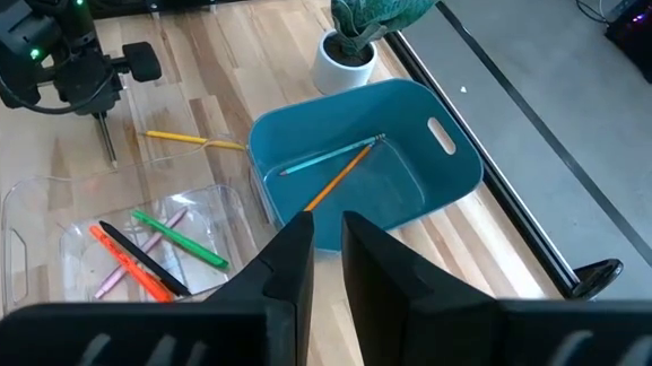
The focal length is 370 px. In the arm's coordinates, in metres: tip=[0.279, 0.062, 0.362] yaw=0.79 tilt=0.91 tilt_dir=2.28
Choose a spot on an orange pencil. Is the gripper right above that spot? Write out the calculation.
Orange pencil: at (148, 281)
Spot straight below the gripper: (272, 346)
Gap right in the picture ≈ -0.154 m
Gap up in the picture ≈ 0.067 m
Picture right, in the arm's axes = (cos(yaw), sin(yaw)) = (cos(0.79), sin(0.79)) = (0.704, 0.710)
Picture up, in the arm's axes = (-sin(yaw), cos(yaw)) = (-0.710, 0.704)
Move = gap right · picture right + gap up · picture up = -0.154 · (0.704, 0.710) + 0.067 · (-0.710, 0.704) = (-0.156, -0.062) m
Target = tip + move = (0.279, 0.062) + (-0.156, -0.062) = (0.123, 0.000) m
Distance to move = √((-0.156)² + (-0.062)²) = 0.168 m
Lined up (within 0.02 m)? 0.168 ≥ 0.02, so no
